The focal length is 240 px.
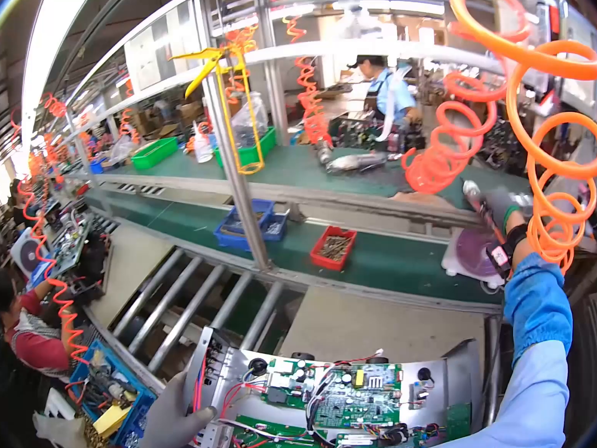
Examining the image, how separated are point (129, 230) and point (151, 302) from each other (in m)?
0.594

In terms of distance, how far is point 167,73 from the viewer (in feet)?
1.613

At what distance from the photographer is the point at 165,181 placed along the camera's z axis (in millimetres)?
965

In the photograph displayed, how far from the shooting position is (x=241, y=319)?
1.247m

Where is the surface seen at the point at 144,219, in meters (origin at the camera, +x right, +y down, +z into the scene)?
(-1.103, -0.028, 1.431)

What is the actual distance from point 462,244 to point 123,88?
2284 mm

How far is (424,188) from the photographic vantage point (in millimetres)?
432

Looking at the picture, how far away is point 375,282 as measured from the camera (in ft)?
4.760

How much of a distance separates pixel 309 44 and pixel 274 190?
48.1cm

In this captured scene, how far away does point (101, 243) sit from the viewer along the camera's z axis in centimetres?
104.7

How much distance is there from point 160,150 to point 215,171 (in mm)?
432

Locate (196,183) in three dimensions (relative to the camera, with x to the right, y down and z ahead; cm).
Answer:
(-43.8, -17.1, 93.4)

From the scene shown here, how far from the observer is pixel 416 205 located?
0.562 meters

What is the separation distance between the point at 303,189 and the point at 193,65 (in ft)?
1.564

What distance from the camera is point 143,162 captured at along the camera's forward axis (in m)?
1.035

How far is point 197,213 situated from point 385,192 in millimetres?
1374

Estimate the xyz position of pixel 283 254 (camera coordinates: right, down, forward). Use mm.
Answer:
(-66, 137, 1070)

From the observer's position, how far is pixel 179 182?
3.100 ft
